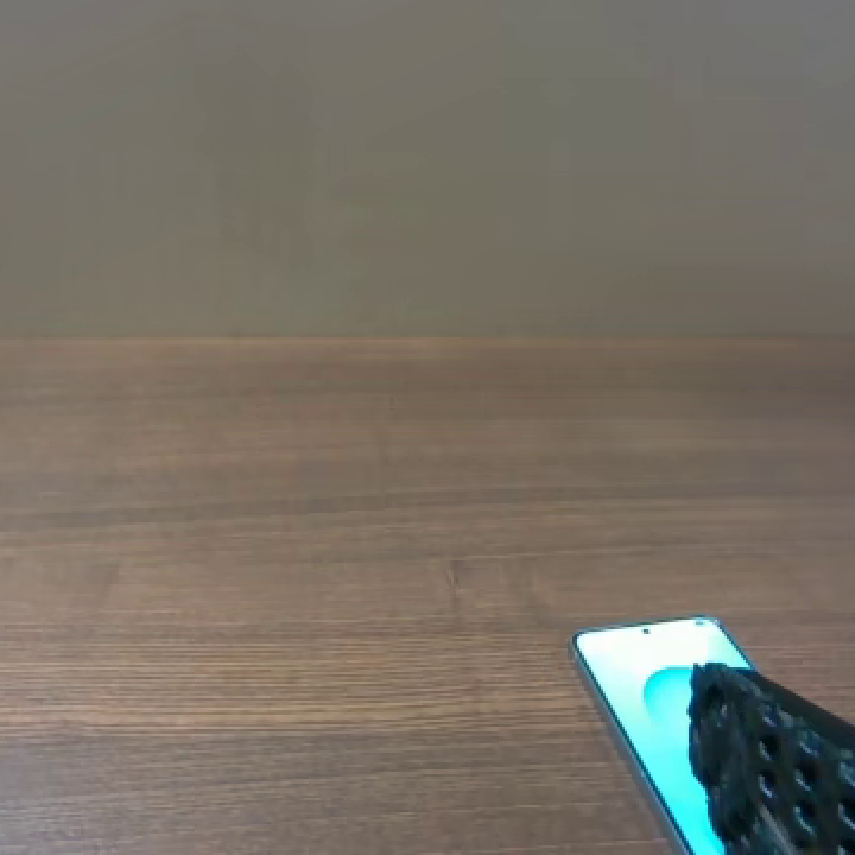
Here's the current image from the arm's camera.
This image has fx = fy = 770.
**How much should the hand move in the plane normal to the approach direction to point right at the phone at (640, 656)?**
It's 12.2 centimeters to the right and 15.4 centimeters down in the gripper's frame.

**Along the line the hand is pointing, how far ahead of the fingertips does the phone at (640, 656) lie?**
17.6 centimeters ahead.

